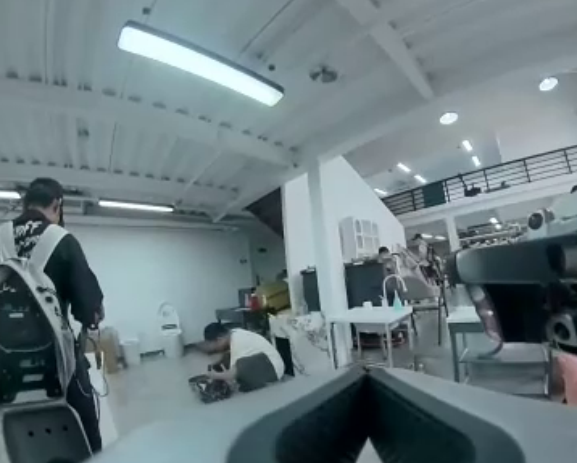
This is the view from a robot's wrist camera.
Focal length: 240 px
<question>how far apart the surface at (x=411, y=296) and the surface at (x=439, y=84)</question>
<answer>2.1 meters</answer>
<question>how far apart the surface at (x=182, y=360) and the surface at (x=303, y=337)</question>
<answer>2.9 meters</answer>
<question>how far apart the surface at (x=484, y=255) and the surface at (x=161, y=79)</question>
<answer>2.6 meters</answer>
<question>How far back from the lens is the surface at (x=411, y=296)?</question>
<answer>2.2 meters</answer>
<question>What depth would a depth sensor at the camera report for the surface at (x=450, y=66)?</question>
<answer>1.7 meters</answer>
<question>Let me know the depth of the surface at (x=303, y=337).</question>
<answer>2.5 meters</answer>
<question>What's the depth of the surface at (x=439, y=84) in this frame?</question>
<answer>1.8 meters</answer>
<question>ok so the surface at (x=161, y=79) and the surface at (x=484, y=255), which one is further away from the camera in this shot</question>
<answer>the surface at (x=161, y=79)</answer>
